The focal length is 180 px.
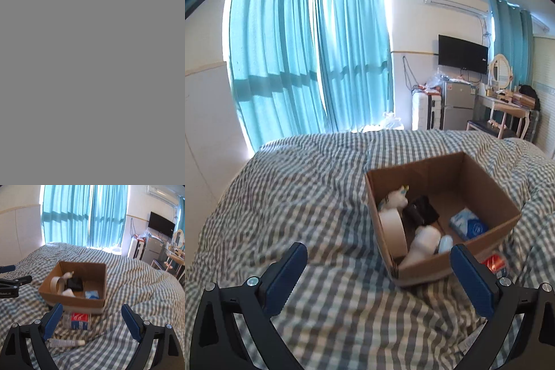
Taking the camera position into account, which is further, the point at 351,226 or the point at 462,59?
the point at 462,59

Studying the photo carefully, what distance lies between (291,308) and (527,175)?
64.2 cm

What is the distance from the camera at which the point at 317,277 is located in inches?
7.56

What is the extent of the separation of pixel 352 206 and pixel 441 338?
0.964ft

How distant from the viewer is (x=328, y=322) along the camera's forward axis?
0.137 metres

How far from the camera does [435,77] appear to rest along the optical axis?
1691 mm

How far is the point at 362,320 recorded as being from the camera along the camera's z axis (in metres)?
0.151

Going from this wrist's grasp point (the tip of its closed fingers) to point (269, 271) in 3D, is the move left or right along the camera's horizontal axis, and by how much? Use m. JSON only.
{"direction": "left", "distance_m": 0.056}

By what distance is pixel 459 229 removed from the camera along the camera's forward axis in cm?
28.4

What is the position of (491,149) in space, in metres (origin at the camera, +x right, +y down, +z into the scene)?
(0.422, -0.131, 0.494)

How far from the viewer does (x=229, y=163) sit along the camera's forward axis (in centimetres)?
59.3

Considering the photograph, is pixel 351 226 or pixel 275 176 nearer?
pixel 351 226

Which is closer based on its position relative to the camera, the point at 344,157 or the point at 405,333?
the point at 405,333

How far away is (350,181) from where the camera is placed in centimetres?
41.1

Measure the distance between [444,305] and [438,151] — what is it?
44.0 cm

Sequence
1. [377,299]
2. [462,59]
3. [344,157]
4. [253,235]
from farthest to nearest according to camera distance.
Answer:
1. [462,59]
2. [344,157]
3. [253,235]
4. [377,299]

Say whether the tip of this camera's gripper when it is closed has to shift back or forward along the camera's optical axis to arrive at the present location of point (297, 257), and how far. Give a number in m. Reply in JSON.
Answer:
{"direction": "back", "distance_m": 0.040}

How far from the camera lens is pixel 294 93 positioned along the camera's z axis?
4.291ft

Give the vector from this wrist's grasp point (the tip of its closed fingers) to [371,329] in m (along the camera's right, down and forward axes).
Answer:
(-0.008, 0.115, 0.016)

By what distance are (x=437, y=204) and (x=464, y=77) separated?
2284 mm

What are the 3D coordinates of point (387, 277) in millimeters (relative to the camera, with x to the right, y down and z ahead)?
(24, 135, 230)

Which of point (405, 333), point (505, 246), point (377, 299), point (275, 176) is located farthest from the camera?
point (275, 176)

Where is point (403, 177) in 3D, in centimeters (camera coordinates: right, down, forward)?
(6.4, -1.5, 32.9)

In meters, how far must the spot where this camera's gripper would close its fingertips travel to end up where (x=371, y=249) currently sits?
0.174

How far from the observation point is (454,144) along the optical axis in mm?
531

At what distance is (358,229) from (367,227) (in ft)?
0.060

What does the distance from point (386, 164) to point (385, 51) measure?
2.094m
